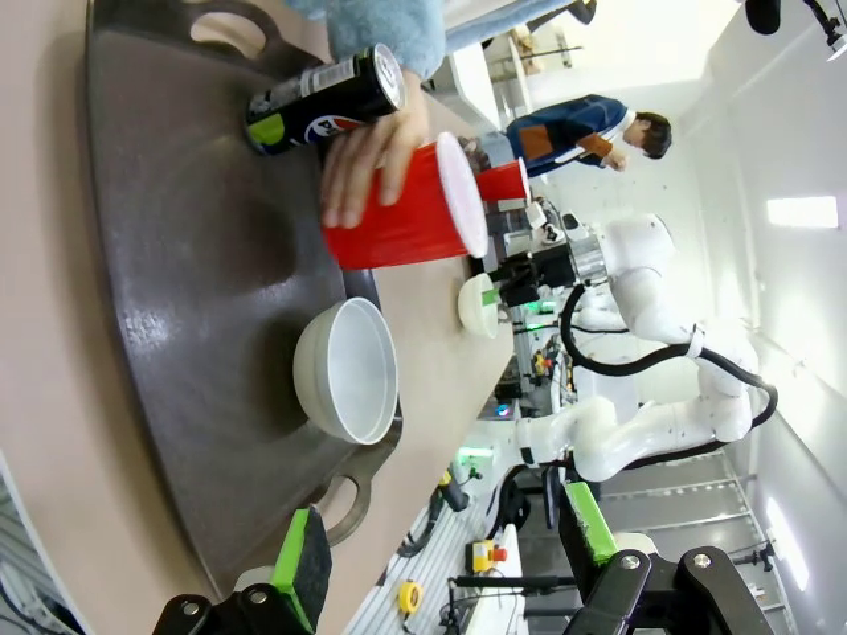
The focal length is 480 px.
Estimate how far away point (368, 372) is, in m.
0.410
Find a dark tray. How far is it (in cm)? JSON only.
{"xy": [221, 267], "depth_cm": 29.4}
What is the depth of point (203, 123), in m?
0.283
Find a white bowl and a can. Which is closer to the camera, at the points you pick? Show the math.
White bowl: pixel (478, 316), depth ≈ 77.9 cm
Can: pixel (336, 98), depth ≈ 29.5 cm
Depths: 29.5 < 77.9
Closer: can
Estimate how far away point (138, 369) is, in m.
0.224
